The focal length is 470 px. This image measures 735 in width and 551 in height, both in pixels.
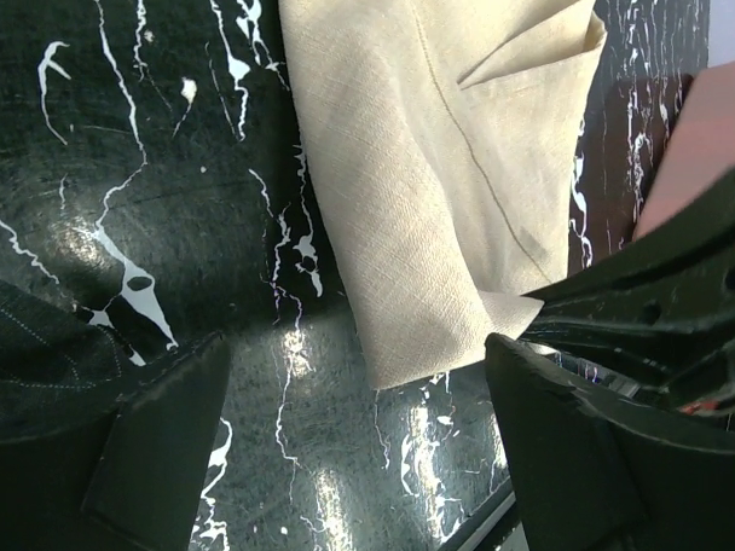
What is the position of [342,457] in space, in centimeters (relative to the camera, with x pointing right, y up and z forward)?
(-1.2, -8.4, 21.7)

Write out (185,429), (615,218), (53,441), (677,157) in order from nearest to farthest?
(53,441) → (185,429) → (615,218) → (677,157)

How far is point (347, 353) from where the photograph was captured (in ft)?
0.703

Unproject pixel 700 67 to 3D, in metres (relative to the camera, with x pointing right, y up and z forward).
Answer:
(0.408, 0.256, 0.578)

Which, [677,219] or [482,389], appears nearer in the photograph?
[677,219]

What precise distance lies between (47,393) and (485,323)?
5.21 inches

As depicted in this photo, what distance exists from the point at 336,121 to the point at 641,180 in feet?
1.344

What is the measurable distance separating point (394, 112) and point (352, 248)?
51 millimetres

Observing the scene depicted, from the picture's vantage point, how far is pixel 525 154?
0.897ft

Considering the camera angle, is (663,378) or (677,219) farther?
(663,378)

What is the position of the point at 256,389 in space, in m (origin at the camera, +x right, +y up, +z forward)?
(-0.043, -0.045, 0.183)

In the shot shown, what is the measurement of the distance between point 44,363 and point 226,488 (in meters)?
0.085

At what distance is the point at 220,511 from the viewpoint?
0.175 m

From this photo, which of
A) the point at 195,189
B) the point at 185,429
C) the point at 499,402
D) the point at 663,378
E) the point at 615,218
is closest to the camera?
the point at 185,429

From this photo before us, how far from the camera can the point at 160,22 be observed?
0.488 feet

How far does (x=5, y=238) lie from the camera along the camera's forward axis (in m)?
0.126

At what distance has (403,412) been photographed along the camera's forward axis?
9.59 inches

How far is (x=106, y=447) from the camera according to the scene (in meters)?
0.077

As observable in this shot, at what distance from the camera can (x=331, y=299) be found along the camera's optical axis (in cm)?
20.6

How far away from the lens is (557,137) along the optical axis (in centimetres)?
29.0

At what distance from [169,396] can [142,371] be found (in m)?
0.011

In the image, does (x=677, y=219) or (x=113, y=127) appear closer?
(x=113, y=127)

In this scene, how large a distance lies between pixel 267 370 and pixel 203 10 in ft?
0.428
